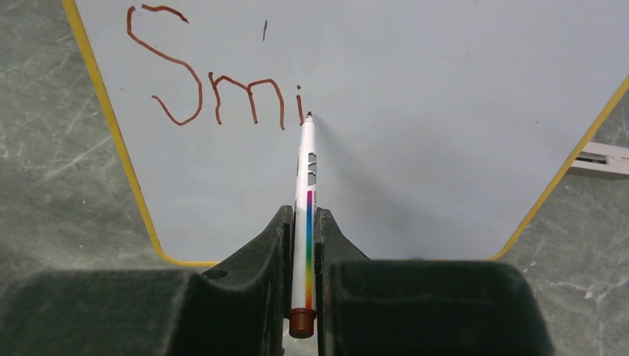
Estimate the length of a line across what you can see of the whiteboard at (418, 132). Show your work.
Physical size ≈ 34.9 cm
Endpoints: (112, 132), (593, 132)
Size in the image = 593 - 112 = 481 px
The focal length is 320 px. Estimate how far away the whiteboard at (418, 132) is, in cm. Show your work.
Distance from the camera = focal length * physical size / size in the image = 320 * 34.9 / 481 = 23.2 cm
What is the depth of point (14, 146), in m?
0.335
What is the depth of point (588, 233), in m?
0.407
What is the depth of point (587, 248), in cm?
40.2
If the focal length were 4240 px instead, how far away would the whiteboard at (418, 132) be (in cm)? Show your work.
Distance from the camera = focal length * physical size / size in the image = 4240 * 34.9 / 481 = 307.6 cm
